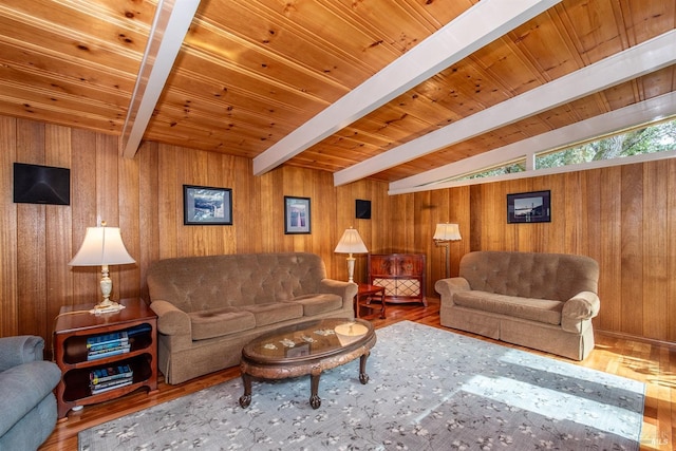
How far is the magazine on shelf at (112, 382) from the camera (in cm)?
230.9
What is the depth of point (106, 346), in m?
2.31
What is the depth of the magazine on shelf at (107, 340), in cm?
235.2
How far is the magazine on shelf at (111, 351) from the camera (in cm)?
229.7
